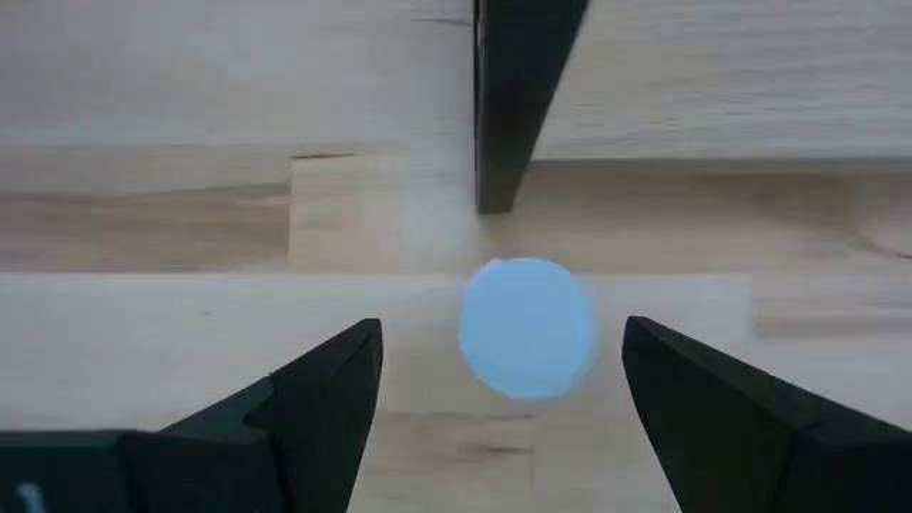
TCP correction for the round white cap: right 2 millimetres and up 14 millimetres
